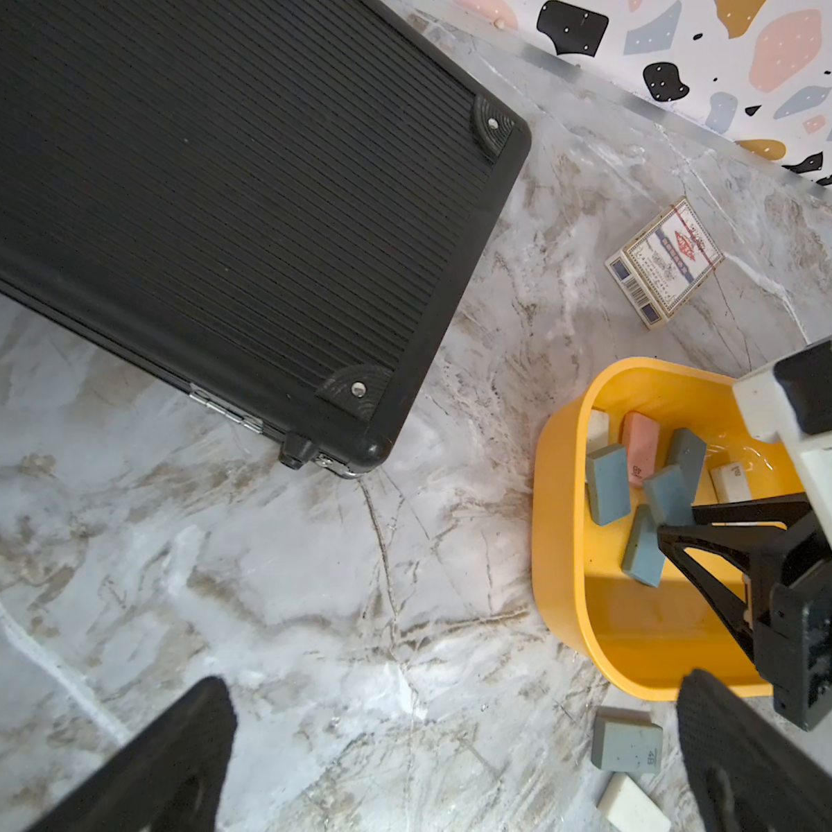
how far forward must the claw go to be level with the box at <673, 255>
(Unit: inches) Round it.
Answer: 12in.
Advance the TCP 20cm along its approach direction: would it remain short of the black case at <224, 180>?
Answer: No.
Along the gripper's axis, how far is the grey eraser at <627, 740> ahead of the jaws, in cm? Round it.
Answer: 11cm.
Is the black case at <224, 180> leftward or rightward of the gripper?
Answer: Left.
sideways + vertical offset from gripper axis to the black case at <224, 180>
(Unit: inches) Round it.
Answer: Left by 4in, up by 3in.
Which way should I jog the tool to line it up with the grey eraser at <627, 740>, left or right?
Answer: Right.
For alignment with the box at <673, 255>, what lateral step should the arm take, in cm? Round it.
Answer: Right by 16cm.
